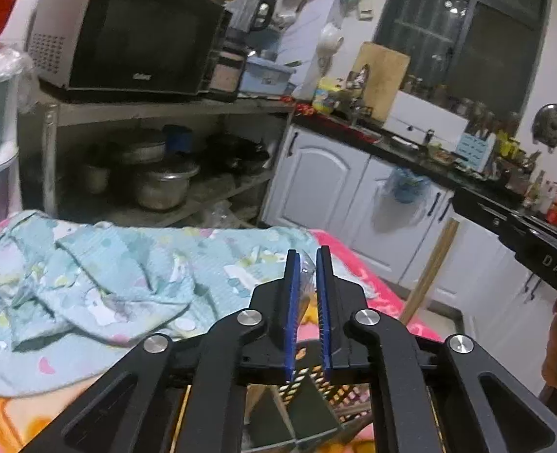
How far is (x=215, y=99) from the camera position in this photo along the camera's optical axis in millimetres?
876

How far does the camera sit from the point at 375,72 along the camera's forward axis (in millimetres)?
1631

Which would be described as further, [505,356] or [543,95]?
[543,95]

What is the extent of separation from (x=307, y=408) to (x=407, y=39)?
2.175m

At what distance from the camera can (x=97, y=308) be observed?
0.352 metres

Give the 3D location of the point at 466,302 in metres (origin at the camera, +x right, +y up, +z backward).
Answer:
(1.008, -0.451, -1.376)

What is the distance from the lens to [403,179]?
1.233 meters

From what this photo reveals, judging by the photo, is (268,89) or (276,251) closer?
(276,251)

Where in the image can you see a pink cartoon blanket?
(38, 409)

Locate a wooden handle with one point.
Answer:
[433,270]

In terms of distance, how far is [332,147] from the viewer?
1.392 m

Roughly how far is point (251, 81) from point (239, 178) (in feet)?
1.415

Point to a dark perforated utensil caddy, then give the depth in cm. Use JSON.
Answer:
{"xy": [305, 409], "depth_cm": 28.0}

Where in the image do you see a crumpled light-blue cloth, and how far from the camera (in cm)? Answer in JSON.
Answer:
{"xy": [102, 288], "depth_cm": 37.2}

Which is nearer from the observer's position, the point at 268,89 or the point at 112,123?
the point at 112,123

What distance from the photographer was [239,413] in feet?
0.183

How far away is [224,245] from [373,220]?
1018mm

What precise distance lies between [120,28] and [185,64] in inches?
8.86

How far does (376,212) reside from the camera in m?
1.419

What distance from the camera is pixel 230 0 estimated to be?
0.658m

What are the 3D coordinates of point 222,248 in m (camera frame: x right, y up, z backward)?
(-0.111, -0.045, -0.593)
